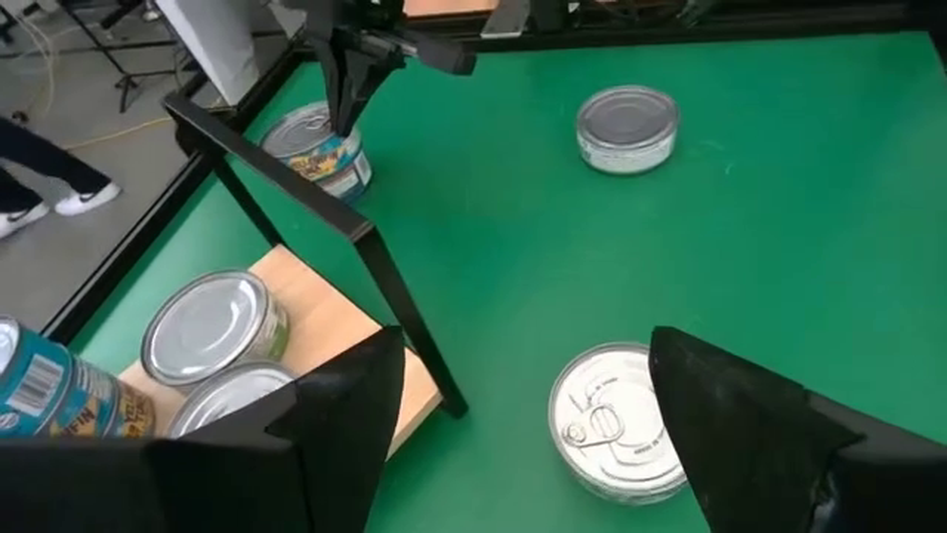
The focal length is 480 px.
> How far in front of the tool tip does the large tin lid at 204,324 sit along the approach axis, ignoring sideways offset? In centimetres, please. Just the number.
17.7
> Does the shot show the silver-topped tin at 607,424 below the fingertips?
yes
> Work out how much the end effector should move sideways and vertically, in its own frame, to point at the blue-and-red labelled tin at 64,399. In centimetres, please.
left by 22.8, down by 9.3
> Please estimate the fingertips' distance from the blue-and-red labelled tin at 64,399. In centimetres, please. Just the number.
27.1
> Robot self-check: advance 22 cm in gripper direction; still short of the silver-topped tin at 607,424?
no
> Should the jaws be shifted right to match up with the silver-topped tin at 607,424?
yes
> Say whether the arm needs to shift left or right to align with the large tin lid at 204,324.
left
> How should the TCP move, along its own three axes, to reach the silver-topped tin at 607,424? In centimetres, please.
right by 6.1, down by 11.5, forward by 12.3
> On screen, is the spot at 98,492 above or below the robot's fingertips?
below
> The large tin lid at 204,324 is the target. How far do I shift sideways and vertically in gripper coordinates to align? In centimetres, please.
left by 18.5, down by 8.2
